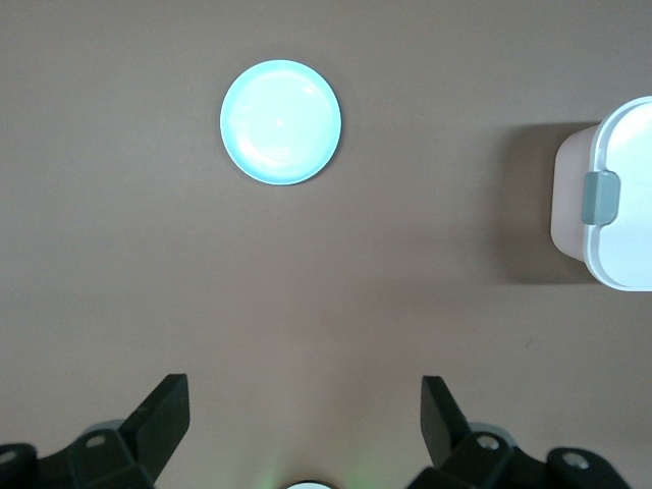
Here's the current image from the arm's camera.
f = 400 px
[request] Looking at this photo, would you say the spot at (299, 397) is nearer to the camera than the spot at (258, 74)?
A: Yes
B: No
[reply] B: No
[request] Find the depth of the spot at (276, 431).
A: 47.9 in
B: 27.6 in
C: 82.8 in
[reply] B: 27.6 in
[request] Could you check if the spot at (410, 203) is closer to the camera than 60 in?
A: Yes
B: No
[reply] A: Yes
